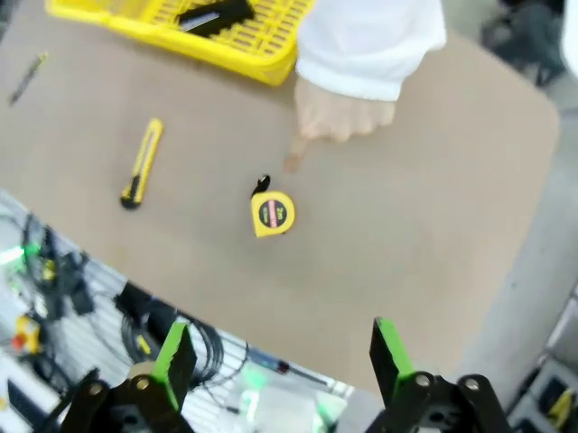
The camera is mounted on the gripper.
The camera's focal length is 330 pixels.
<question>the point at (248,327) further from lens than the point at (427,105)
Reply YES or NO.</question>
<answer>YES.</answer>
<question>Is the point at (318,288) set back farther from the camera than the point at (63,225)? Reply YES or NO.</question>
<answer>NO.</answer>
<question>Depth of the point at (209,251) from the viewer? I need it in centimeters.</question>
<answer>52.1 centimeters.</answer>
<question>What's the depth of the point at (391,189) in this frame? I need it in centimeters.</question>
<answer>44.2 centimeters.</answer>
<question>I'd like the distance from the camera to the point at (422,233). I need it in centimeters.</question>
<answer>44.0 centimeters.</answer>
